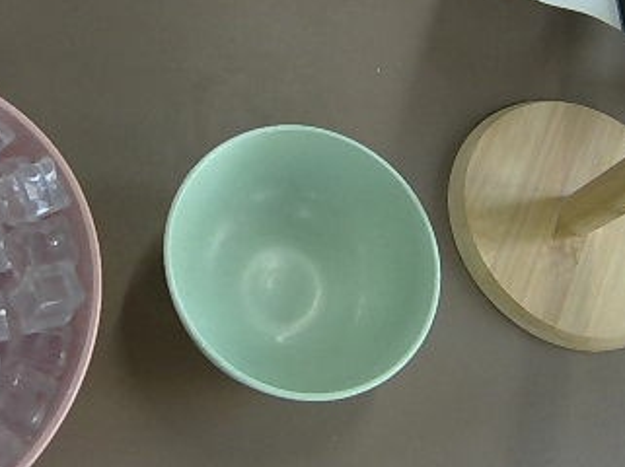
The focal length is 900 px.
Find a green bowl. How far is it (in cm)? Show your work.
Pixel: (298, 242)
Edge pixels: (257, 129), (346, 395)
Size in pixels = √((346 − 257)² + (395 − 129)²) = 280 px
Real size ≈ 13.2 cm
Distance = focal length × real size ÷ size in pixels = 900 × 13.2 ÷ 280 = 42.4 cm
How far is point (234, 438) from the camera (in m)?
0.44
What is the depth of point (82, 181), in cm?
47.6
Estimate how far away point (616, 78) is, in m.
0.58
